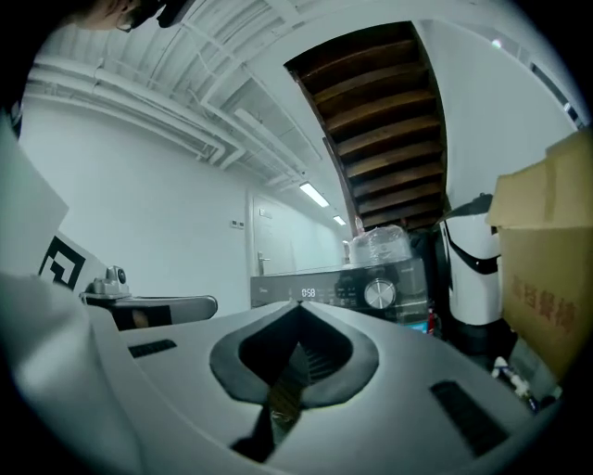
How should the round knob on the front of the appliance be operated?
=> Grip its rim and turn gently
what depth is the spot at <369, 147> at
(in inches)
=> 47.5
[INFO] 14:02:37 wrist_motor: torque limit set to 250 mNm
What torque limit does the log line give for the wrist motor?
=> 250 mNm
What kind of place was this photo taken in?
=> Indoor room with white walls
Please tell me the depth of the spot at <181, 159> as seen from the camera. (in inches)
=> 46.1
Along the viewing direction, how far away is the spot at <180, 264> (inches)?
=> 40.9
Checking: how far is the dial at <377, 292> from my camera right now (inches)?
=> 10.1
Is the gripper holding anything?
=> Nothing that can be seen
